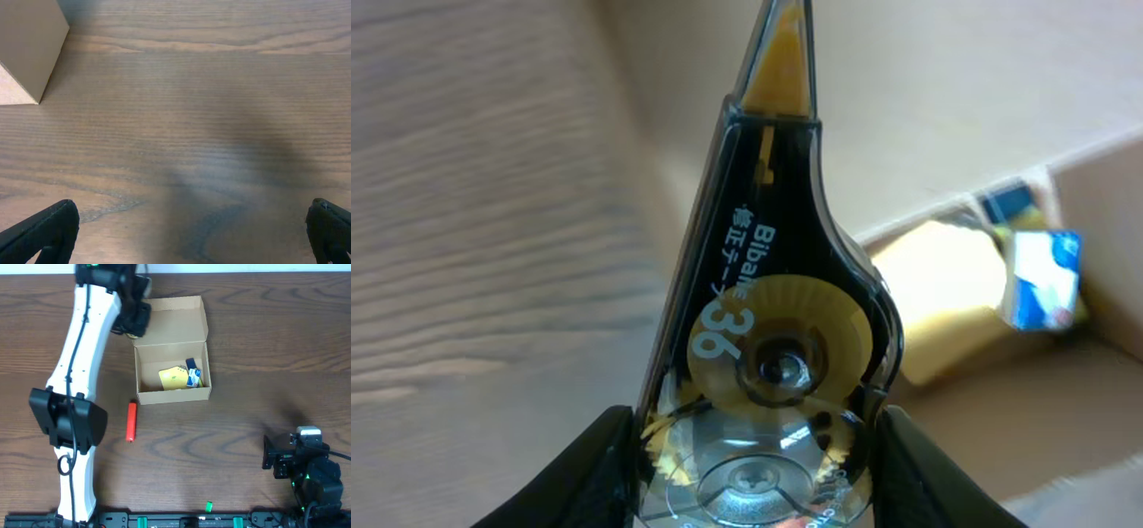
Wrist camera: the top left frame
- From fingertips to the box at 8,51, what's the distance?
(1) 0.131 m
(2) 0.657 m
(3) 0.384 m
(4) 0.224 m
- 4
